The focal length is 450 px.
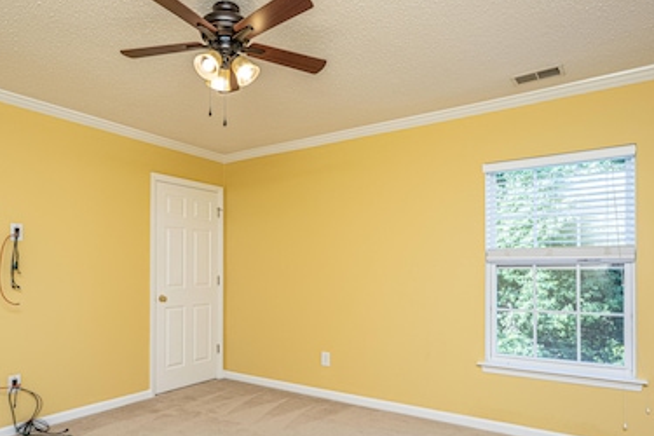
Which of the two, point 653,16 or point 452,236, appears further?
point 452,236

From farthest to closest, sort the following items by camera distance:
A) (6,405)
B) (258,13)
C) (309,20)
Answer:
(6,405) → (309,20) → (258,13)

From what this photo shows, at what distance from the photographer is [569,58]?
299cm

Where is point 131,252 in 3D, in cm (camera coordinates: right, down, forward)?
(-184, 33, 398)

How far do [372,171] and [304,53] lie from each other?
5.30ft

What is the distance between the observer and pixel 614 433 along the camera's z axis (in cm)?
304

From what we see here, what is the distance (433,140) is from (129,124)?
2.64m

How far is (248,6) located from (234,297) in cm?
327

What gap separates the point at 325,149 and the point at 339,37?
1.89 m

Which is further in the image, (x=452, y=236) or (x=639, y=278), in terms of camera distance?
(x=452, y=236)

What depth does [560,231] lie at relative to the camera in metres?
3.38

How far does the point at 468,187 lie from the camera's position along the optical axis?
3715 millimetres

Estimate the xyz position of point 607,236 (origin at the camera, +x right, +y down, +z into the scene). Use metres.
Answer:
(1.85, 0.15, 3.23)

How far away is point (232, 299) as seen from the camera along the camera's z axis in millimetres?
4855

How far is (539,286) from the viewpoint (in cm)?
343

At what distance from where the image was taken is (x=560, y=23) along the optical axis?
2.59 m

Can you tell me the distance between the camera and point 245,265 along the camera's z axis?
483cm

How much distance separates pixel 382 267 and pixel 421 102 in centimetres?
140

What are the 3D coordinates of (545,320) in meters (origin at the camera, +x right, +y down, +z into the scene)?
(1.56, 0.77, 3.40)

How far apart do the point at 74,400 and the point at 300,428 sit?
1879mm

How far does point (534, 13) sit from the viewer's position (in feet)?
8.13

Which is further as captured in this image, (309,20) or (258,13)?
(309,20)

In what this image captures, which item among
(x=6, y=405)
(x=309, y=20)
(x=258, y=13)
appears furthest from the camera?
(x=6, y=405)
